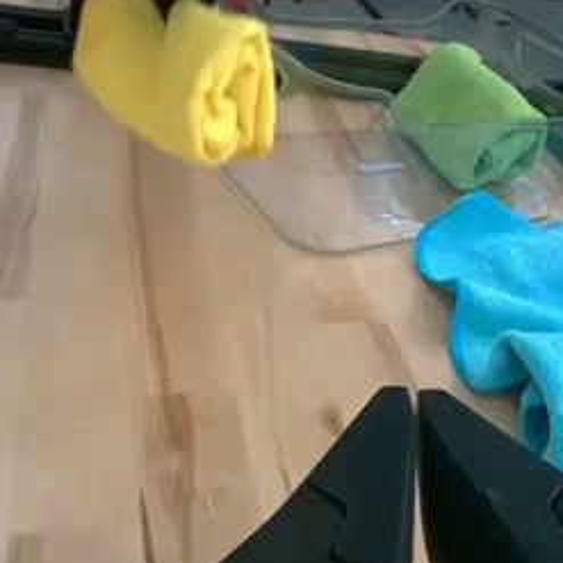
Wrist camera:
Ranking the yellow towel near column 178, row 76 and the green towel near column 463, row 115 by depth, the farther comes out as the green towel.
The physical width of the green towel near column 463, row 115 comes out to 102mm.
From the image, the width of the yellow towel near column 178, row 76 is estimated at 68mm.
